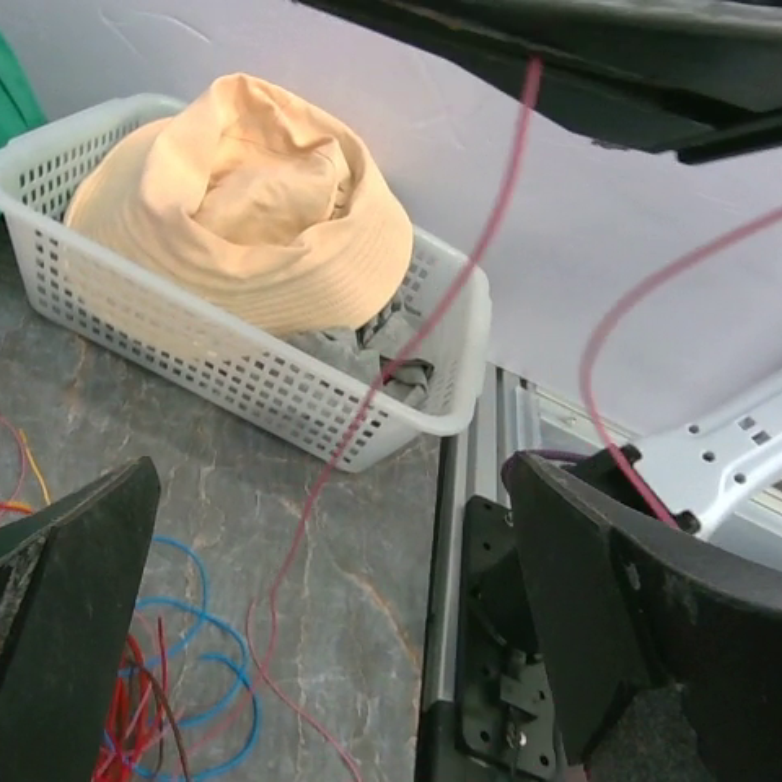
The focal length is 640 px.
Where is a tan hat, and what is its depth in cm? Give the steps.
Position in the image: (250, 196)
Opposite edges: (131, 135), (403, 277)
Size in pixels = √((403 − 131)² + (277 − 135)²) = 307 px
Actual size ≈ 23.3 cm
Distance from the camera = focal length × actual size / size in pixels = 640 × 23.3 / 307 = 48.6 cm
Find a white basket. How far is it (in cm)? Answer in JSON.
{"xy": [277, 386], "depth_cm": 42.1}
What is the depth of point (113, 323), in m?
0.43
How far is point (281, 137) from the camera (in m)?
0.50
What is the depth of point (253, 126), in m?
0.50
